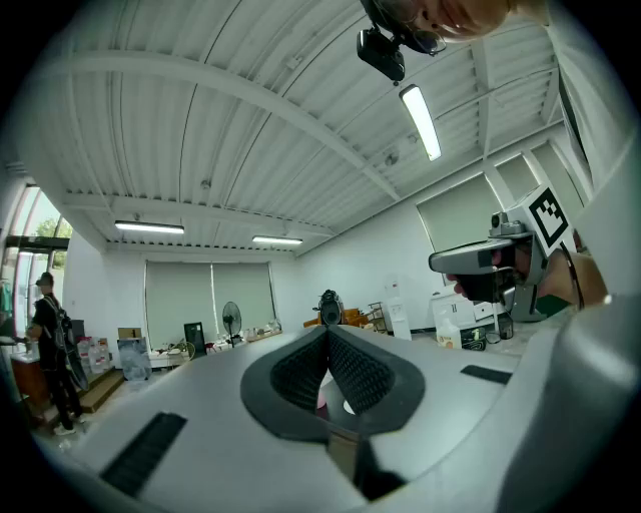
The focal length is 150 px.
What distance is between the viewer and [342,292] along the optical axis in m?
3.991

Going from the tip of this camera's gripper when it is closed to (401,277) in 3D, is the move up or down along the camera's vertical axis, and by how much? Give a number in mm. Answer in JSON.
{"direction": "down", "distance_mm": 435}

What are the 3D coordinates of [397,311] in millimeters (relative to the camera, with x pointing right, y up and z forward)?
(1406, -1066, 2546)

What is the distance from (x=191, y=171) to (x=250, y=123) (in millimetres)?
997

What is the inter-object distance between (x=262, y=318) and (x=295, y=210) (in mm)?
3292

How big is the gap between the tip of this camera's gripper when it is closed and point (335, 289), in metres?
4.165

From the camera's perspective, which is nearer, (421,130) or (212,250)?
(421,130)

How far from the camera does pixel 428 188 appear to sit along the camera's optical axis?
2.616 m

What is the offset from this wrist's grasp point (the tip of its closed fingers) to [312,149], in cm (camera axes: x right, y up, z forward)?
(-11.5, 132.1, 150.3)

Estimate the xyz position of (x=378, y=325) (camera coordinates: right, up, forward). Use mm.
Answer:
(1245, -1574, 3040)

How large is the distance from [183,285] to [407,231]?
537.2 cm

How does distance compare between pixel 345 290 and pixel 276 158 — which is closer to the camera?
pixel 276 158

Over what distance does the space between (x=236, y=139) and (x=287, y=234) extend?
110.52 inches

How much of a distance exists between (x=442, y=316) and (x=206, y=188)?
3.969m

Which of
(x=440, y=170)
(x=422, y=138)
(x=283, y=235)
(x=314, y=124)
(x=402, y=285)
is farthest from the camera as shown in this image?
(x=283, y=235)

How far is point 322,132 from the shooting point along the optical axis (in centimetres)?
122.8

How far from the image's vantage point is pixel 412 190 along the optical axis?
2.584 metres

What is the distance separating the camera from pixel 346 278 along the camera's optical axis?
3.937m

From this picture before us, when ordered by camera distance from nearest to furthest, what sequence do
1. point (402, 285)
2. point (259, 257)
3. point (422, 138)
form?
point (422, 138), point (402, 285), point (259, 257)

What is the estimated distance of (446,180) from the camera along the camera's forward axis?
2.351 metres

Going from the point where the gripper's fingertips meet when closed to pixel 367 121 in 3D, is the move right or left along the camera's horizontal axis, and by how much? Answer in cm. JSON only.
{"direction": "right", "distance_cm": 49.3}

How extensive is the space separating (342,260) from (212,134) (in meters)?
3.675

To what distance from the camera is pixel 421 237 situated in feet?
8.972

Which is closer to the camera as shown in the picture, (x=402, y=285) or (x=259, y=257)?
(x=402, y=285)

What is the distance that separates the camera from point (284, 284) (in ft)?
15.810

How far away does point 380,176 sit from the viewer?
2.127 meters

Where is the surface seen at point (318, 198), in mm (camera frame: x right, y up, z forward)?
(-51, 1010, 2650)
